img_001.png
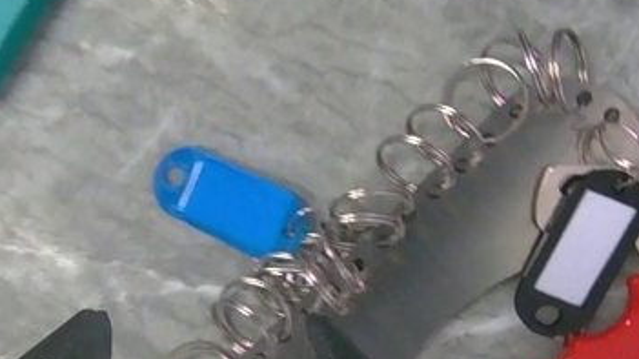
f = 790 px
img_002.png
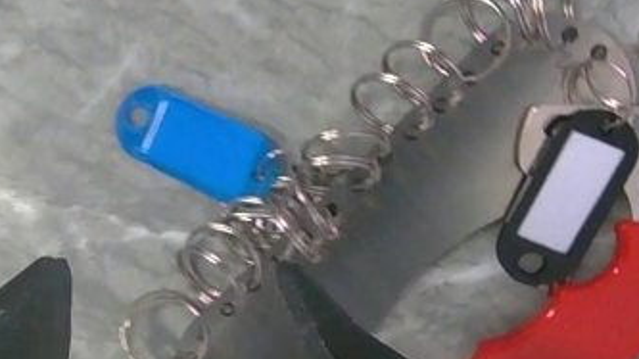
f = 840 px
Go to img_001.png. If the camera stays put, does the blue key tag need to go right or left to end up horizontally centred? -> right
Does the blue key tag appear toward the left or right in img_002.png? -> left
